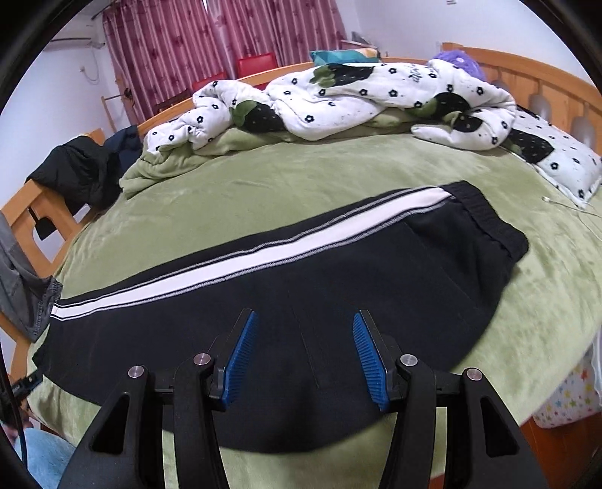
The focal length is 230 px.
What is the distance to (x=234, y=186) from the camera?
51.6 cm

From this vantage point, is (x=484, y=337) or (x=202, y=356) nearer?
(x=202, y=356)

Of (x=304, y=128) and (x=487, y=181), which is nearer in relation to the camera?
(x=487, y=181)

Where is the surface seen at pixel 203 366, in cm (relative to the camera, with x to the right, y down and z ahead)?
(-3.7, 4.0, 7.1)

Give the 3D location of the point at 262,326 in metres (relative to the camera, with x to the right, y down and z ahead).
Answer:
(-0.046, 0.076, 0.239)

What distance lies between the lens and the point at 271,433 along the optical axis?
0.519 ft

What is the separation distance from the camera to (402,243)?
261 millimetres

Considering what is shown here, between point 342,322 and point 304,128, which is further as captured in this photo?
point 304,128

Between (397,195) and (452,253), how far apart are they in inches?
4.57

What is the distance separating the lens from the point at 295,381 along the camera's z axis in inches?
7.50

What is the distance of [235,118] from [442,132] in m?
0.638

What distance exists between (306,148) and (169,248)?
0.451m

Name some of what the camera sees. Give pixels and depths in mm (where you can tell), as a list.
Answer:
- pillow [564,161]
- rumpled quilt [339,97]: 572 mm
- bed [301,180]: 471 mm
- pants [301,286]: 261 mm
- grey garment [23,286]

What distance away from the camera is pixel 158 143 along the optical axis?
70.3 cm

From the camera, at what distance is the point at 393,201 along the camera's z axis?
0.969ft

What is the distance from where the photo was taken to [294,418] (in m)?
0.166

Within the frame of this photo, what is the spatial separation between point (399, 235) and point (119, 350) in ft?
1.347

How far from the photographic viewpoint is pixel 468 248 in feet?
0.704
